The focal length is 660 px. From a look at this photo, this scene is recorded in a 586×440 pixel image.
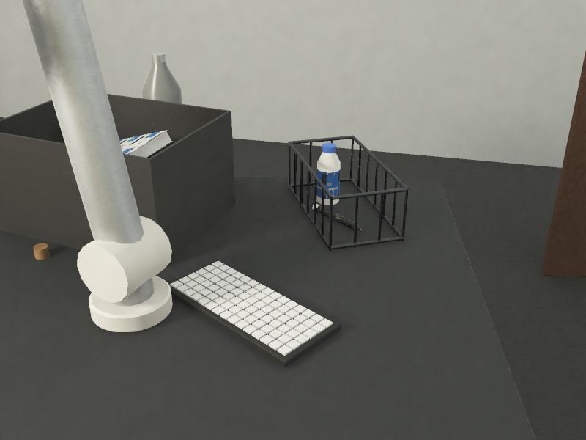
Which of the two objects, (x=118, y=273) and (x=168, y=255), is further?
(x=168, y=255)

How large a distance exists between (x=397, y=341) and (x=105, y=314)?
0.467m

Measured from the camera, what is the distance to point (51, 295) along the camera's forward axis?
116.1 centimetres

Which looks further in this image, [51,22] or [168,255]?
[168,255]

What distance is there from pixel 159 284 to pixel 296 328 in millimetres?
254

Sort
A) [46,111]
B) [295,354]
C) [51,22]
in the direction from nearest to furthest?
[51,22] → [295,354] → [46,111]

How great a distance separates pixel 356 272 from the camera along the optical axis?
4.038ft

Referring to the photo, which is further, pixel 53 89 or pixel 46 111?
pixel 46 111

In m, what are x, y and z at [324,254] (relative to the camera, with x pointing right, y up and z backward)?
(0.061, -0.067, -1.291)

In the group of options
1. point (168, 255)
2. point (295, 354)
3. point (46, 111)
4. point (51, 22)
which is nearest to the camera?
point (51, 22)

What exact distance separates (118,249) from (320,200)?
58.7cm

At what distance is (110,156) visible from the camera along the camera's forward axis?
3.226ft

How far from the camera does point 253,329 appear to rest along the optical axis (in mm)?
1045

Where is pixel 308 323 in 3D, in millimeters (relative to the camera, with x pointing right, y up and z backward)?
(25, -165, -1060)

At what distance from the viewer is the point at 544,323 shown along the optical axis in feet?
7.936

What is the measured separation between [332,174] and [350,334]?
1.593 ft

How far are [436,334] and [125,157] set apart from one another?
609 mm

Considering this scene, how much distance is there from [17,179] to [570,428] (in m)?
1.666

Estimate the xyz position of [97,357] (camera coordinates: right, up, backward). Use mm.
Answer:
(-298, -210, -1009)

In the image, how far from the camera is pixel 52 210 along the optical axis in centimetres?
129.0

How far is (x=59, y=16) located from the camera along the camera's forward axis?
898 millimetres

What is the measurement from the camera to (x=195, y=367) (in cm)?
98.8

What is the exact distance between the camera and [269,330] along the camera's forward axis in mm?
1043
